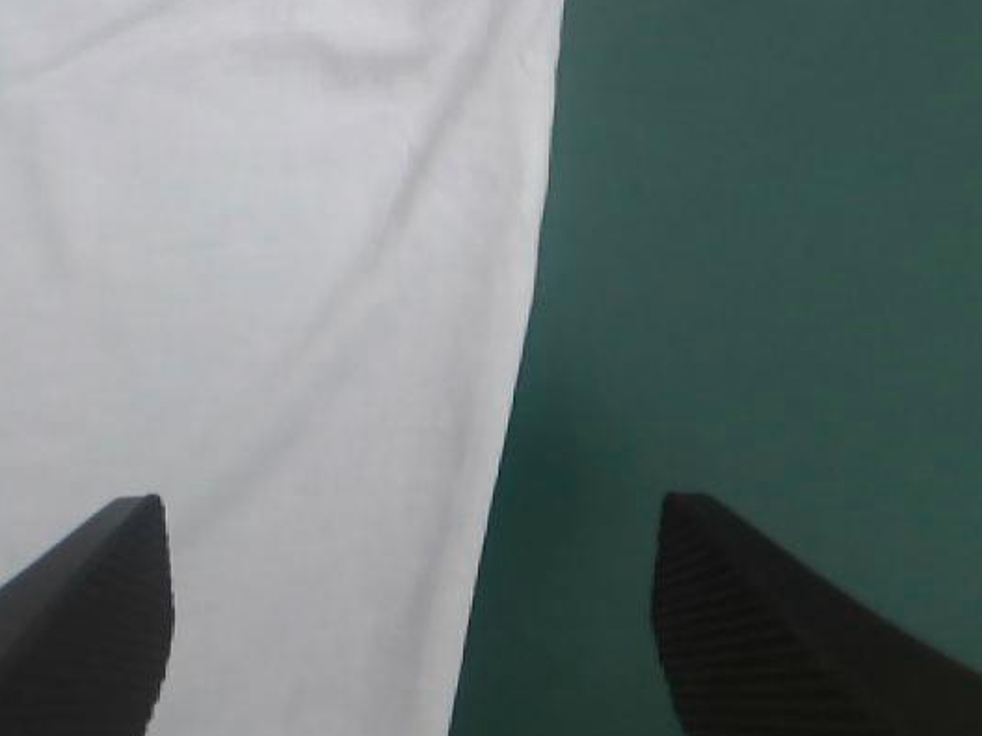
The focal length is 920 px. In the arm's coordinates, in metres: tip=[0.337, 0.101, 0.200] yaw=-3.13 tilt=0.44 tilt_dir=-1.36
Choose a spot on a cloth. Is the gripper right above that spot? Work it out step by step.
Cloth: pixel (172, 194)
Where the gripper would land: (441, 470)
Gap right in the picture ~ -0.073 m
Gap up in the picture ~ 0.072 m
Picture right, in the arm's axes = (cos(yaw), sin(yaw)) = (cos(-3.13), sin(-3.13)) = (-1.000, -0.012)
Picture up, in the arm's axes = (-sin(yaw), cos(yaw)) = (0.012, -1.000)
Move = gap right * picture right + gap up * picture up = -0.073 * (-1.000, -0.012) + 0.072 * (0.012, -1.000) = (0.074, -0.071) m
Target = tip + move = (0.337, 0.101) + (0.074, -0.071) = (0.411, 0.030) m
Distance to move = sqrt(0.074**2 + (-0.071)**2) = 0.103 m
Lined up (within 0.02 m)? 0.103 >= 0.02, so no
